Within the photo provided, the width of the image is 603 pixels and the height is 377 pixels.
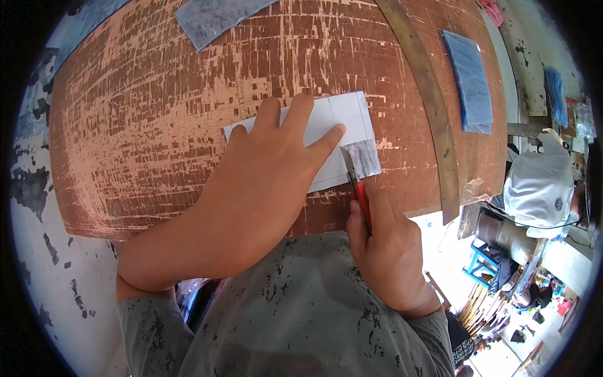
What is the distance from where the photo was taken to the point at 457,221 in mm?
1350

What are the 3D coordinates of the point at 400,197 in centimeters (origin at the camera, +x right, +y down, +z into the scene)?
(13.8, 1.6, 25.9)

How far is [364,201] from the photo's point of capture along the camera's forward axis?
0.210m

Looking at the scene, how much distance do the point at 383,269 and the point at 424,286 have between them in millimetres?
88

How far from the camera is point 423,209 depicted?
0.269 meters

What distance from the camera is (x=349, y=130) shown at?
0.221m

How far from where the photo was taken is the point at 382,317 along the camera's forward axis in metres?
0.202

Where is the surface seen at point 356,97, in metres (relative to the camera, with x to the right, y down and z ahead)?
(0.059, -0.108, 0.209)

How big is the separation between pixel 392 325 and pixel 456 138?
30.2 centimetres

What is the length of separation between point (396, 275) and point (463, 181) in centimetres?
24.2

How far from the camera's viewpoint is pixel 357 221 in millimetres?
207

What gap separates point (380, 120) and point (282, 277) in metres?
0.257

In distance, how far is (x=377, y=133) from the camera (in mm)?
229

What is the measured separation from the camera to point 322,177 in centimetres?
23.3

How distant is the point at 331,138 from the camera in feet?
0.633

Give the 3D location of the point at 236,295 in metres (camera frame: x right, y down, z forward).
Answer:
(-0.103, 0.160, 0.239)
